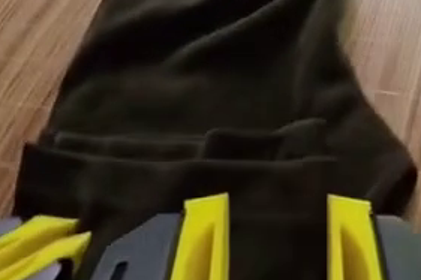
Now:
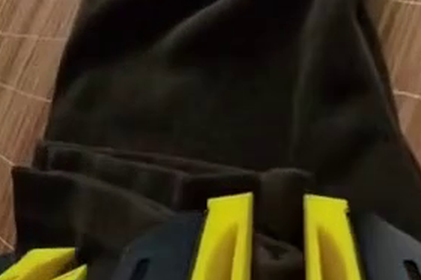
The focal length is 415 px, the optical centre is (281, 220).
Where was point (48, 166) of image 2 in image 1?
[56, 148]
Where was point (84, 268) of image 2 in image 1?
[88, 235]
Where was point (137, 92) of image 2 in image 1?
[148, 92]
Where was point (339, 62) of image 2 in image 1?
[327, 63]
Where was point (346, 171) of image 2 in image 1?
[338, 127]
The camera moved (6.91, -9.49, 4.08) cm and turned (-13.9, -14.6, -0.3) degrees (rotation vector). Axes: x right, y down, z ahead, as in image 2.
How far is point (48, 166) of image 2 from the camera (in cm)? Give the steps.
Match in image 1: (56, 148)
Lens distortion: too large to triangulate
Estimated depth ≈ 27.8 cm
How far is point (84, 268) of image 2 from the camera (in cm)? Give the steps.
Match in image 1: (88, 235)
Lens distortion: too large to triangulate
Estimated depth ≈ 25.8 cm
